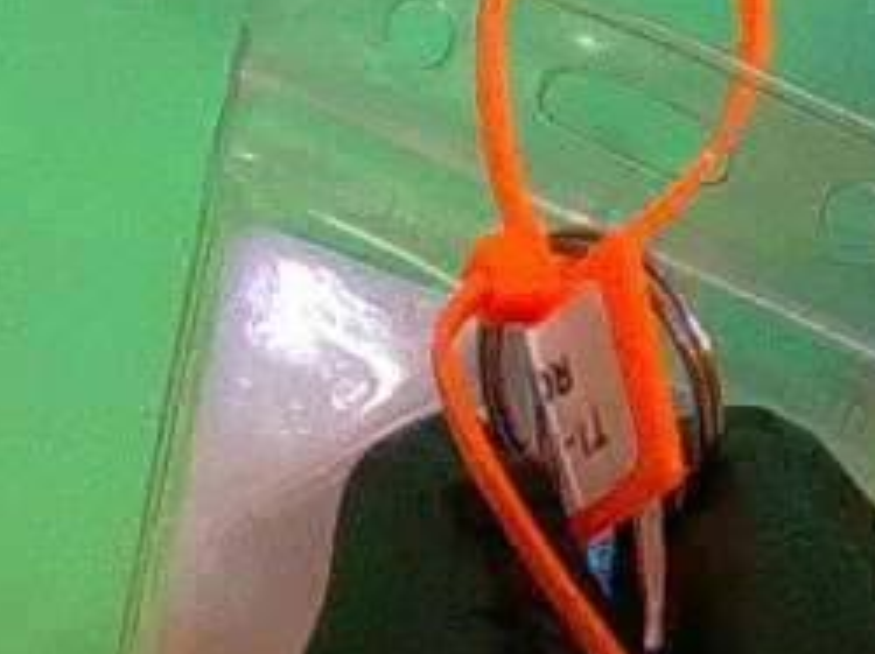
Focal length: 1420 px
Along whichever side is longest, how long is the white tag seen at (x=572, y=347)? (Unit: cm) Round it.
~1 cm

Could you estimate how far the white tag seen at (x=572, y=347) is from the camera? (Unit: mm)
~82 mm

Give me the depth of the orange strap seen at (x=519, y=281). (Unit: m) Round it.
~0.09 m

